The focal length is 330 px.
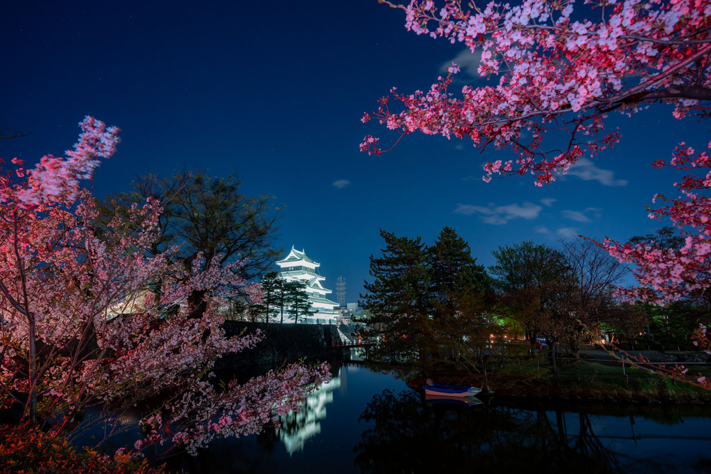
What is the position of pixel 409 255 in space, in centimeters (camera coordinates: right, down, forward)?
(318, 109, 1934)

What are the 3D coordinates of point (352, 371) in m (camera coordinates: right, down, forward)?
(-0.28, 10.83, 26.25)

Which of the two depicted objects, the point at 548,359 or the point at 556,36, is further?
the point at 548,359

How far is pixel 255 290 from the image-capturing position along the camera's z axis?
1144 cm

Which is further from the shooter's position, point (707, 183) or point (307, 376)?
point (307, 376)

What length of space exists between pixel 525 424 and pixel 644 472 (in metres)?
3.83

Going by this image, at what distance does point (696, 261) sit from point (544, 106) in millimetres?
2495

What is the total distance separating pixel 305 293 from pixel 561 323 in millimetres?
24307

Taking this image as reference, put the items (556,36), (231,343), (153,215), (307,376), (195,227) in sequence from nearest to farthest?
(556,36)
(153,215)
(307,376)
(231,343)
(195,227)

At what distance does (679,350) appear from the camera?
78.4ft

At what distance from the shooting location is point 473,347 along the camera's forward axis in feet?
49.0

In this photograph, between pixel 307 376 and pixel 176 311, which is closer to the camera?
pixel 307 376

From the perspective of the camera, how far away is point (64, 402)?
190 inches

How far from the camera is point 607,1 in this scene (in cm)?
261

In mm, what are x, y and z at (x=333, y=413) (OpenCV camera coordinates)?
(-992, 8111, 15008)

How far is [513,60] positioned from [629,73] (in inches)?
40.0

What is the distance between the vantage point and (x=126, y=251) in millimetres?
4656

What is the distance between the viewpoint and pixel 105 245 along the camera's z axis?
18.6 ft

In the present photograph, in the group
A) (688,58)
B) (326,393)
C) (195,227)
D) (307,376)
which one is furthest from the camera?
(326,393)

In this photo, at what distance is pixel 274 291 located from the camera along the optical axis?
34031 mm

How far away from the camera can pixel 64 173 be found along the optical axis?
3564mm

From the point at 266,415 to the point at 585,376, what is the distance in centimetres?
1628

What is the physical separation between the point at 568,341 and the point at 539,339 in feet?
59.4
